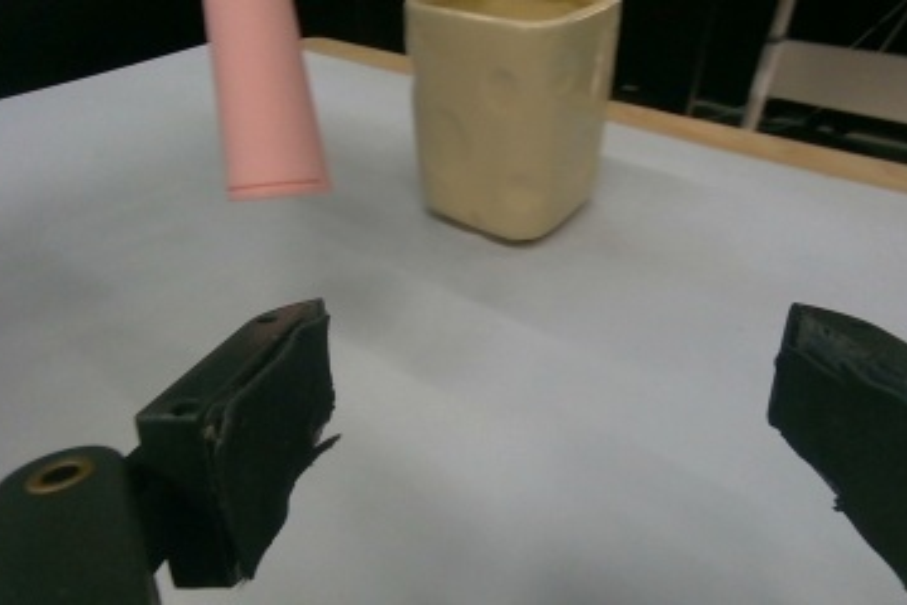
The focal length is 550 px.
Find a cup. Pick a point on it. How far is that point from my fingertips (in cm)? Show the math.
Where the fingertips would meet: at (538, 334), depth: about 11.2 cm
Cup: at (505, 114), depth: about 24.1 cm
Ahead = object depth - fingertip depth = 24.1 - 11.2 = 12.9 cm
Right of the fingertips: about -0.5 cm
Down from the fingertips: about -8.9 cm
Distance = sqrt(ahead^2 + right^2 + down^2) = sqrt(12.9^2 + (-0.5)^2 + (-8.9)^2) = 15.7 cm
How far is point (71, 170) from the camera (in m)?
0.359
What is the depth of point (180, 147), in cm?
38.6
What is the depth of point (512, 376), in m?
0.221
